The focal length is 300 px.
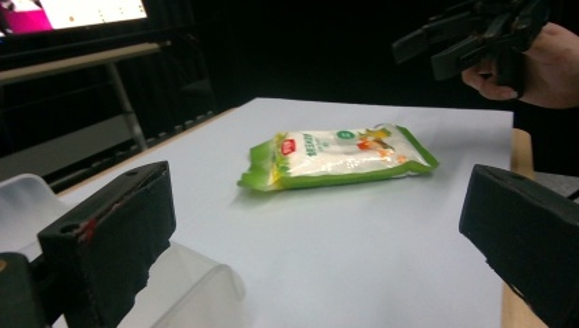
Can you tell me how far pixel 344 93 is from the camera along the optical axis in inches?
44.45

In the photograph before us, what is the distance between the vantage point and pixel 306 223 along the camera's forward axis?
293 millimetres

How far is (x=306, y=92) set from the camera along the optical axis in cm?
125.4

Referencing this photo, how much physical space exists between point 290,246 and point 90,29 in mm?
2134

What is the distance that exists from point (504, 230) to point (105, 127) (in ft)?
6.231

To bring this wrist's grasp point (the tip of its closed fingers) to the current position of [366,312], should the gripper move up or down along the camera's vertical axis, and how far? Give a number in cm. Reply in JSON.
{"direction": "down", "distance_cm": 9.3}

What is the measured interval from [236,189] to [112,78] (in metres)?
1.506

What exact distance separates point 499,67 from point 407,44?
10.0cm

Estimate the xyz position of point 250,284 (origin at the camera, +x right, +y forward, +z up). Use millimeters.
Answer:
(-31, 235, -96)

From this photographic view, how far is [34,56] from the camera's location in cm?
89.3

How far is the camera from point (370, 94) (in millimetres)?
1063

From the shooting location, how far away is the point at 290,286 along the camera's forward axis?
229mm

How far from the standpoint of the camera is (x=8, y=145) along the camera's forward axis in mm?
1503

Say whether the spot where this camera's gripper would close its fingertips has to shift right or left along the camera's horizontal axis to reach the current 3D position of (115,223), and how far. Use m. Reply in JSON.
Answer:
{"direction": "left", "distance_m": 0.048}

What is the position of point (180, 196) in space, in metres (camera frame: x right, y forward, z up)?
(-0.136, 0.369, -0.040)

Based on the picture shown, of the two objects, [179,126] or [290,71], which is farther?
[179,126]

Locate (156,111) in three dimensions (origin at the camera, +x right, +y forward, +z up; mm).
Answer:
(-1024, 2272, 407)

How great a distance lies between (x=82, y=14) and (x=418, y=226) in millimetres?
2215

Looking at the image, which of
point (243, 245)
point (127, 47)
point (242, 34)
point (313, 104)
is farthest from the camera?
point (242, 34)

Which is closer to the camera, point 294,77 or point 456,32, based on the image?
point 456,32

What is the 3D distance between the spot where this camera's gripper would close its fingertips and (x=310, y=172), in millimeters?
216

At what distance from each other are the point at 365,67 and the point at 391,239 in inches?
35.70

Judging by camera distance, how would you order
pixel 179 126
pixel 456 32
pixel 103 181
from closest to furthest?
pixel 456 32
pixel 103 181
pixel 179 126

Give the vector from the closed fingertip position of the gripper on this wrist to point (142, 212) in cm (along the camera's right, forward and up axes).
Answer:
(-4.6, -4.0, -0.5)

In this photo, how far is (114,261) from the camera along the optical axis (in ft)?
0.209

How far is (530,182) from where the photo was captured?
0.077 meters

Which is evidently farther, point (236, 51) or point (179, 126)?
point (179, 126)
